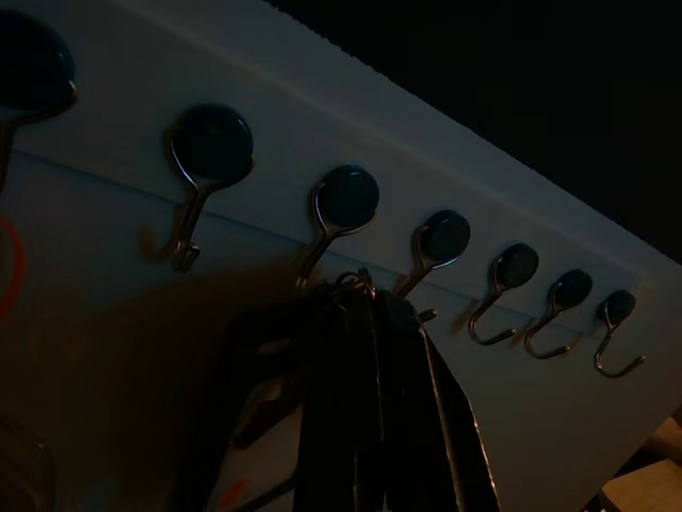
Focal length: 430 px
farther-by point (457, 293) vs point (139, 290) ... 5 cm
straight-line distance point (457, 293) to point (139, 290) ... 11 cm
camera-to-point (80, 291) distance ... 11 cm
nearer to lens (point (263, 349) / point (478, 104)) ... Point (263, 349)
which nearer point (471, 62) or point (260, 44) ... Point (260, 44)
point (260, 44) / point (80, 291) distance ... 8 cm
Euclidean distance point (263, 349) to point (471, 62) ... 11 cm
